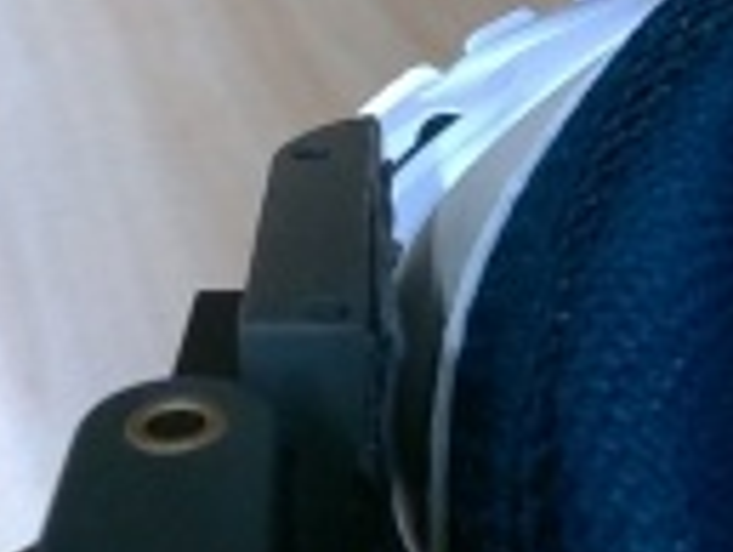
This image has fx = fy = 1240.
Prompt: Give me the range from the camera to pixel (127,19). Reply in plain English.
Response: Looks like 35.4cm.

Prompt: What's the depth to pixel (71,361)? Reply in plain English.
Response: Close to 34.7cm.

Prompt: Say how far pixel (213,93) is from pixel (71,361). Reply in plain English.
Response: Just about 8.4cm.

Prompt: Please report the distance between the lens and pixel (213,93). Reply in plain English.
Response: Estimated at 35.3cm.

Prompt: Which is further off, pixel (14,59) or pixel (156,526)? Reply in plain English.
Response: It would be pixel (14,59).

